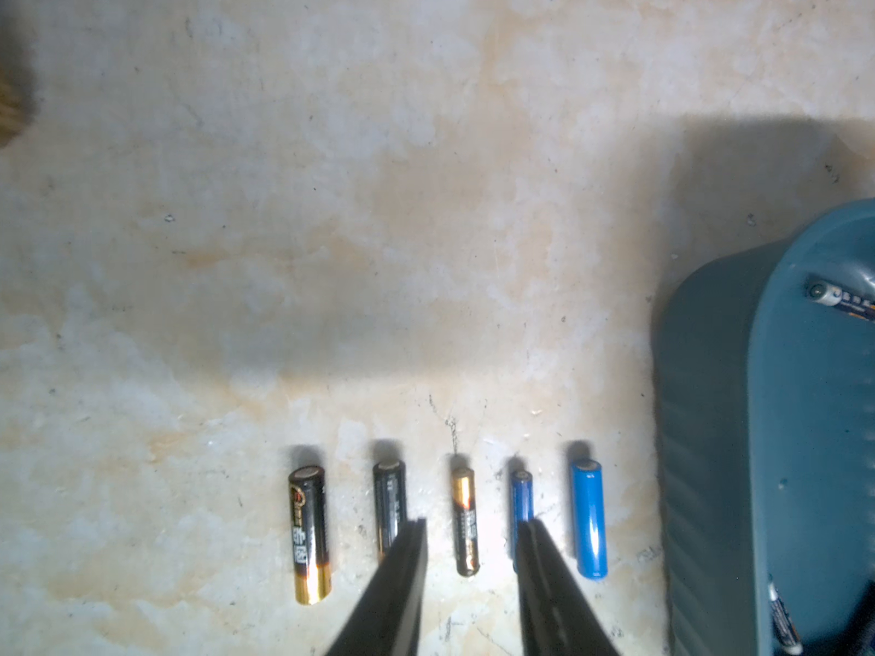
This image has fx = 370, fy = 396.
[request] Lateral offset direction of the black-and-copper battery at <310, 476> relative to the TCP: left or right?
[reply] left
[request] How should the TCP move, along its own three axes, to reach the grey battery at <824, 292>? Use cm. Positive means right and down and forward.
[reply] (16.9, -2.1, 10.7)
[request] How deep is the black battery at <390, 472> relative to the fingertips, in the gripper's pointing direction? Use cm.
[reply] 4.7
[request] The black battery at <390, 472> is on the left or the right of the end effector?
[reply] left
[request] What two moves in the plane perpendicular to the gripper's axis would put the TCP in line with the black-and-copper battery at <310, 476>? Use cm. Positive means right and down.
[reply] (-6.9, 2.8)
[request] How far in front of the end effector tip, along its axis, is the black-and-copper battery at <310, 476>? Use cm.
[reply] 4.4
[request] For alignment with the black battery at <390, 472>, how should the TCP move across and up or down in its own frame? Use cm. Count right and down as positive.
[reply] (-3.8, 2.9)
